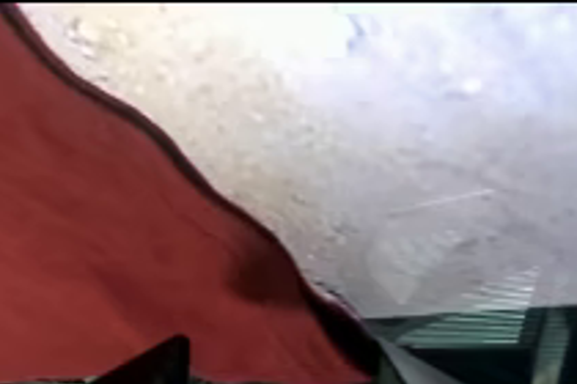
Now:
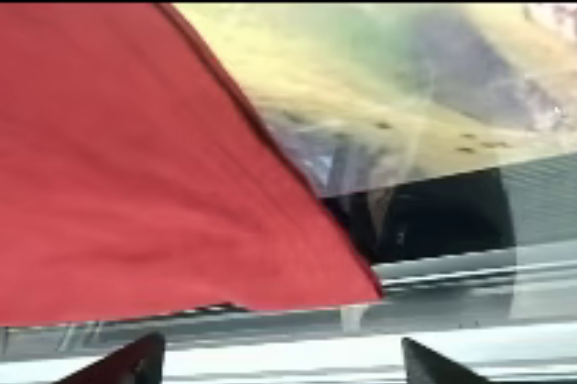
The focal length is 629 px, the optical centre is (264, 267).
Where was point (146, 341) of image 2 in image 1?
on the gripper
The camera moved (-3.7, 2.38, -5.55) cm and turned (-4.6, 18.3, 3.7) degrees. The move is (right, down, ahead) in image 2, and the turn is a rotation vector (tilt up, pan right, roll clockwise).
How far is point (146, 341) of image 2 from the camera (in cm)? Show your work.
Same point in image 1: it moves with the camera, so can't triangulate
Depth ~ 15.7 cm
